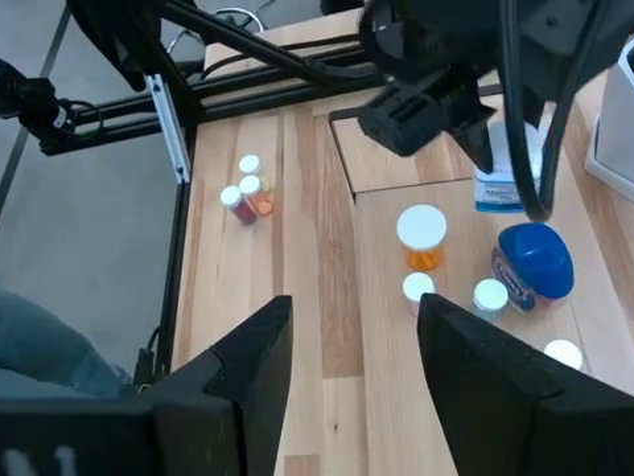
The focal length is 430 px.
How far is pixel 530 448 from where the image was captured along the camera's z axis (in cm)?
6.2

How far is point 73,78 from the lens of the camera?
7.041ft

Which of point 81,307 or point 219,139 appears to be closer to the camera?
point 219,139

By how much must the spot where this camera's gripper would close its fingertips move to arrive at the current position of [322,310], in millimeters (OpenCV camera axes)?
(-3, 65, 389)

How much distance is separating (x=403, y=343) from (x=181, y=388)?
380mm

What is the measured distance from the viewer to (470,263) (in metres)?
0.44

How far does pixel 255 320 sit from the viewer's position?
0.09 m

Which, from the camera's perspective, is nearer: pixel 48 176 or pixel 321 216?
pixel 321 216

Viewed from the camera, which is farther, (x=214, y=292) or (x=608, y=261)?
(x=214, y=292)

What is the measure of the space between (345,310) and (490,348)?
42.1 cm

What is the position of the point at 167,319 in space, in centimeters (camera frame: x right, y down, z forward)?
(-19.1, 10.3, 54.2)

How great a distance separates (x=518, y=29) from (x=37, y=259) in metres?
1.89

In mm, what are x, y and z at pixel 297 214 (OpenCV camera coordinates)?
(-25, -30, 564)

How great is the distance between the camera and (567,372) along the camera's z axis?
0.218 feet

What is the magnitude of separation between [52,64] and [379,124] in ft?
8.54

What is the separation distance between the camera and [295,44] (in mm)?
689

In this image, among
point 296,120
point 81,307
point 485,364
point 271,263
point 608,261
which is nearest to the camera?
point 485,364

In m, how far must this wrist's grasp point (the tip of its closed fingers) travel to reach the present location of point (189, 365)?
0.05

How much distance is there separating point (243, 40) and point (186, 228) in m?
0.26

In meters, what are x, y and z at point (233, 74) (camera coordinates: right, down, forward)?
(-0.131, -0.254, 0.667)

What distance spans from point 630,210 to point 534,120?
0.800 feet

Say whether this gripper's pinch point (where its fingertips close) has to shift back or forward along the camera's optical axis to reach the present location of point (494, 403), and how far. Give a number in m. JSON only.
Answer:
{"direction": "back", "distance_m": 0.038}

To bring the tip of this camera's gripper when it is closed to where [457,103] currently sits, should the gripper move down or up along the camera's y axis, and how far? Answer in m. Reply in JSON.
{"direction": "up", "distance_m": 0.101}

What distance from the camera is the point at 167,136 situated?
2.005ft

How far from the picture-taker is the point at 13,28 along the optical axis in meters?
2.50

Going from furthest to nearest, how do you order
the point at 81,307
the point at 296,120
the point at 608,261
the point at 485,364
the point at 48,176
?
the point at 48,176
the point at 81,307
the point at 296,120
the point at 608,261
the point at 485,364

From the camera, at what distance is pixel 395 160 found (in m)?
0.56
